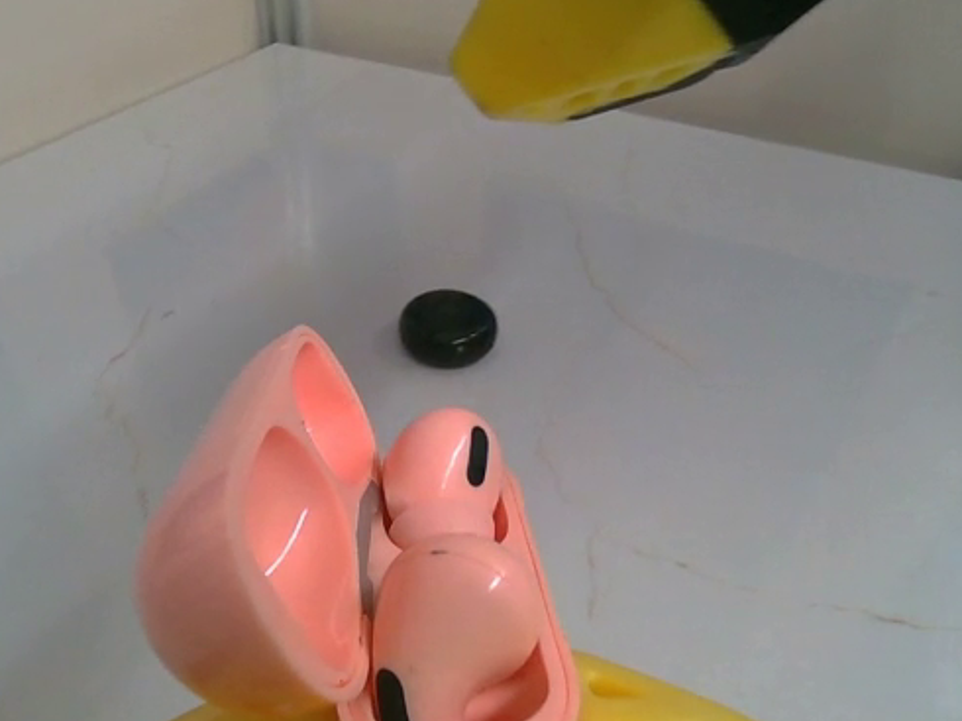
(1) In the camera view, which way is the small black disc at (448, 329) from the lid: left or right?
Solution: right
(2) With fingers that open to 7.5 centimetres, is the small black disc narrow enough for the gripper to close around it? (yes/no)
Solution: yes
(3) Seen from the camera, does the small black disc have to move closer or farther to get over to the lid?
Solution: closer
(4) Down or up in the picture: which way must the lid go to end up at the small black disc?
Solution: up
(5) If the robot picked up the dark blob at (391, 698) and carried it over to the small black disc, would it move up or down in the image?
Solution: up
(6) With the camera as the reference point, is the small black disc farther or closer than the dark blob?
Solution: farther
